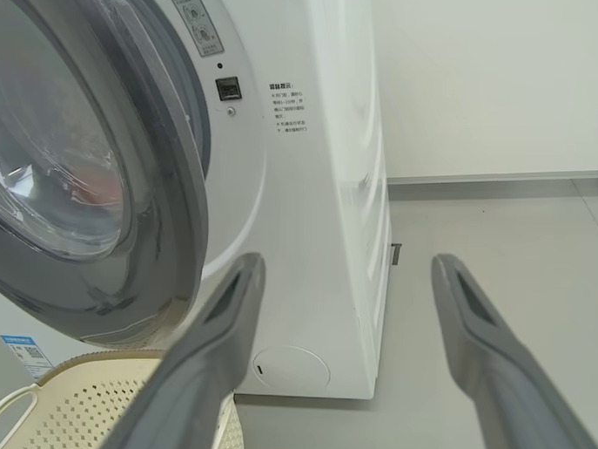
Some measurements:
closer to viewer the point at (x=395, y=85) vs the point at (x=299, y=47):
The point at (x=299, y=47).
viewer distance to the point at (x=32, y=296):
19.0 inches.
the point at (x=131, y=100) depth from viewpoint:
10.0 inches.
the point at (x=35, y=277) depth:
19.0 inches.
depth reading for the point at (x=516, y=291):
26.6 inches.
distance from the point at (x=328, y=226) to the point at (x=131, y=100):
8.4 inches.
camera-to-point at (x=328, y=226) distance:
16.3 inches.
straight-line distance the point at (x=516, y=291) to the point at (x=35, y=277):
26.2 inches.
